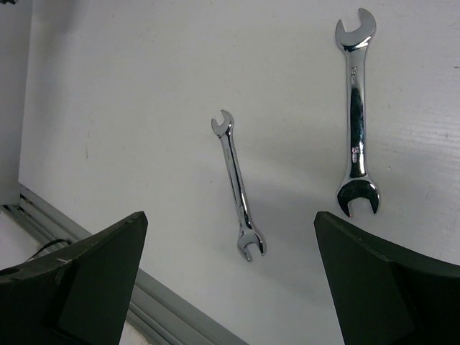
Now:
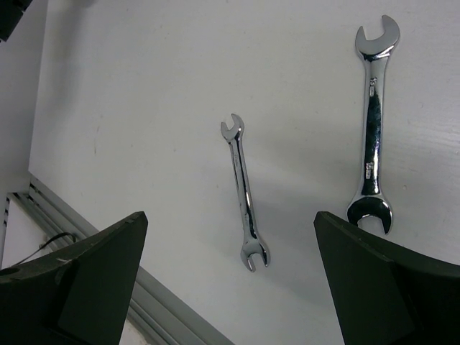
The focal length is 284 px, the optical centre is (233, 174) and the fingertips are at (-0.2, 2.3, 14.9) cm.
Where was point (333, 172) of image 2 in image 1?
[321, 159]
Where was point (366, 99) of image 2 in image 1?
[349, 87]
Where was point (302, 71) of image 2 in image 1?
[287, 65]
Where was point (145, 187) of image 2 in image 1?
[140, 189]
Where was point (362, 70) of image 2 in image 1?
[343, 60]
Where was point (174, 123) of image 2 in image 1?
[165, 124]
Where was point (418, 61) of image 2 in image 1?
[394, 49]
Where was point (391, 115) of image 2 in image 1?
[372, 101]
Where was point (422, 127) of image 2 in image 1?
[401, 110]
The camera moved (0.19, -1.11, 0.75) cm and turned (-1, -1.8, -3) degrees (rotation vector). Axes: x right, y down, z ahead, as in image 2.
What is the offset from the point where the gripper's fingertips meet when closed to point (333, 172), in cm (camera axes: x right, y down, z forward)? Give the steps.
Match in image 1: (321, 159)
Lens distortion: small
Corrected for the turn = (321, 159) rotated by (1, 1.8, 3) degrees = (332, 159)
Parallax in y = 159 - 172 = -13 px
Pixels from centre = 159 - 174 = -15 px
Depth = (focal length × move down - pixels from centre × move ahead) / parallax = (284 × (-1.11) - (-15) × 0.75) / (-13) = (-315.24 - (-11.25)) / (-13) = -303.99 / (-13) = 23.4 cm
Right of the camera = (x - centre x) × depth / focal length = (333 - 233) × 23.4 / 284 = 8.2 cm
Down from the camera = (y - centre y) × depth / focal length = (172 - 174) × 23.4 / 284 = -0.2 cm
From the fingertips = (right, down, depth) - fingertips = (8.2, -0.2, 23.4) - (-0.2, 2.3, 14.9) = (8.4, -2.5, 8.5) cm
Would closing now pinch that exact spot? no
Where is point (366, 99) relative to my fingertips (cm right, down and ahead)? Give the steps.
Match in image 1: (349, 87)
Lens distortion: small
Corrected for the turn = (349, 87) rotated by (1, 1.8, 3) degrees = (365, 87)
Parallax in y = 87 - 99 = -12 px
Pixels from centre = 87 - 174 = -87 px
Depth = (focal length × move down - pixels from centre × move ahead) / parallax = (284 × (-1.11) - (-87) × 0.75) / (-12) = (-315.24 - (-65.25)) / (-12) = -249.99 / (-12) = 20.8 cm
Right of the camera ≈ 9.9 cm
Down from the camera ≈ -5.5 cm
From the fingertips = (right, down, depth) - fingertips = (9.9, -5.5, 20.8) - (-0.2, 2.3, 14.9) = (10.1, -7.8, 5.9) cm
Would closing now pinch that exact spot? no
